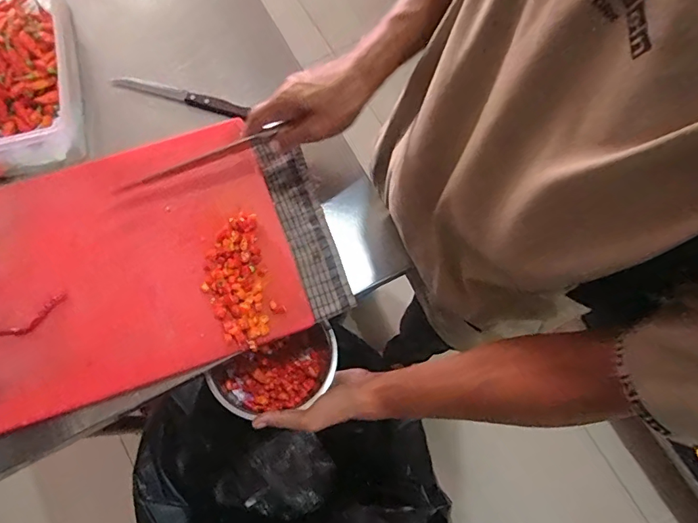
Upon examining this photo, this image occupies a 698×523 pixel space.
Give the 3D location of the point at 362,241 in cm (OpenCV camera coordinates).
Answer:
(1.4, -2.3, 58.6)

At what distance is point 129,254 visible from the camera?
20.58 inches

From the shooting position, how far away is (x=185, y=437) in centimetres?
77.2

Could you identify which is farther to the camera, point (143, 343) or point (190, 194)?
point (190, 194)

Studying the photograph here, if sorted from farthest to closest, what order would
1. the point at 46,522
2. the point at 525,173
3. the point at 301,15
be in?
the point at 301,15 → the point at 46,522 → the point at 525,173

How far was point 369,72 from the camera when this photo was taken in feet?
1.53

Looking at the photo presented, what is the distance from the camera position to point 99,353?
1.596ft

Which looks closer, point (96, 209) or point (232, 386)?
point (96, 209)

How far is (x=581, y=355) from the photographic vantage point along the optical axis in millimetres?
402

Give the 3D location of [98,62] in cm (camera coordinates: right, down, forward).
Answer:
(-34.3, -27.0, 61.4)

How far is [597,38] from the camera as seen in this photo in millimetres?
242

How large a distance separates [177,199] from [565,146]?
1.412 ft

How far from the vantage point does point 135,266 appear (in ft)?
1.71

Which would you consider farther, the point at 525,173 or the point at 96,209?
the point at 96,209

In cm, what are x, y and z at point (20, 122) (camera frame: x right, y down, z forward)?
(-42.5, -17.9, 56.6)

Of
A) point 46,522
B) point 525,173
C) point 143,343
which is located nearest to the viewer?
point 525,173

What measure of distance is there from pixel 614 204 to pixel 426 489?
2.063 ft

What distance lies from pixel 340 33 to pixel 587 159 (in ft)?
5.93

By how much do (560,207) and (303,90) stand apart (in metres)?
0.29

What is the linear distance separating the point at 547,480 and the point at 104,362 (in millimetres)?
1553

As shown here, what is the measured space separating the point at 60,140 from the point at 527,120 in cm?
54.1

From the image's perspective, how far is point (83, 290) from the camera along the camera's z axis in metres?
0.50

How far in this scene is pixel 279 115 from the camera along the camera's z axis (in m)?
0.50
